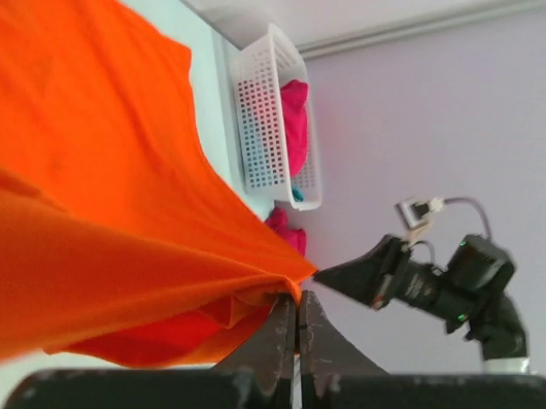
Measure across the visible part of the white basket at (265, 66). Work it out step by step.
Actual size: about 30.3 cm
Opposite edges: (264, 37), (286, 201)
Size in pixels = sqrt((286 - 264)^2 + (201 - 37)^2) = 165 px
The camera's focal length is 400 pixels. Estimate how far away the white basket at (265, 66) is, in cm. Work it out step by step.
Distance = focal length * actual size / size in pixels = 400 * 30.3 / 165 = 73.5 cm
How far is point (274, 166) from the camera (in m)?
0.76
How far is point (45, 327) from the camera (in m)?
0.17
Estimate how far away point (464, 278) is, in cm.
50.4
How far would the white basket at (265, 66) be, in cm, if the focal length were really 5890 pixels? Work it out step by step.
Distance = focal length * actual size / size in pixels = 5890 * 30.3 / 165 = 1081.6 cm
